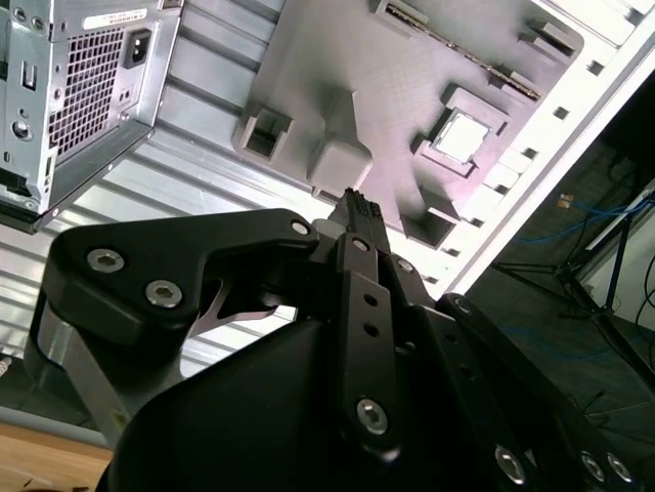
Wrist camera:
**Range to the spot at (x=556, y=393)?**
Estimated at 0.100 m.

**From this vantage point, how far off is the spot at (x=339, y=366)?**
0.074 m.

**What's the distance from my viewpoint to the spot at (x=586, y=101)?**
Roughly 0.340 m from the viewpoint.

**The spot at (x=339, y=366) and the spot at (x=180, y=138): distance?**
It's about 0.336 m.

